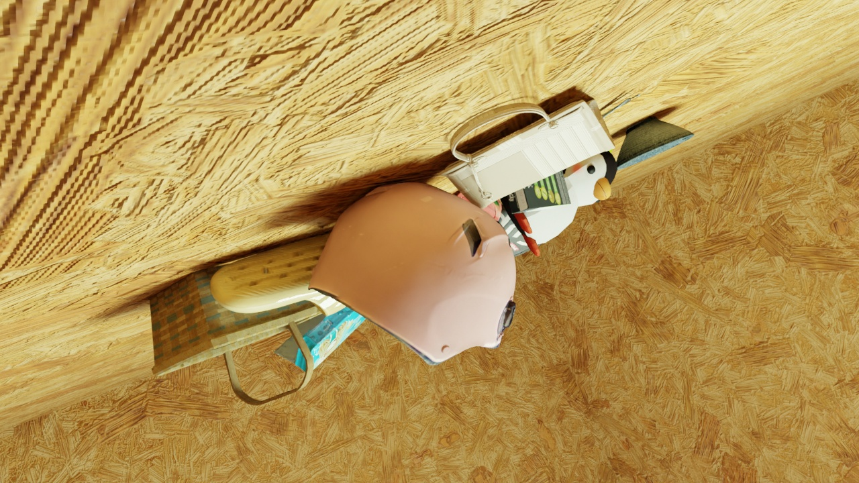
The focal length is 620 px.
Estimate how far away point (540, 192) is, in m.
0.827
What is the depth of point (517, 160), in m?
0.621
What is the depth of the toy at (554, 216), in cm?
98.4
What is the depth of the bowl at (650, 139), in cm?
104.7
